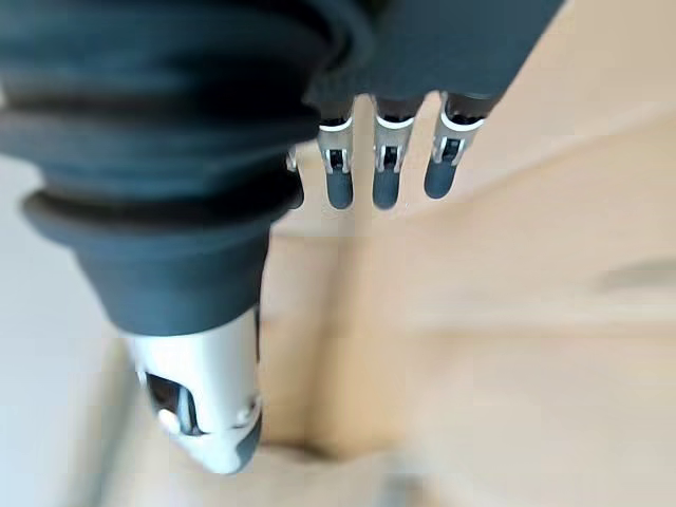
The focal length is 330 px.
The point at (242,462): how much farther than the point at (324,79), in cm?
2.7
Find the distance between the point at (520,63) and the point at (265,415). Measure in cm.
69.2
Judge whether the point at (228,374) lies more than 4 centimetres away from the camera.
yes
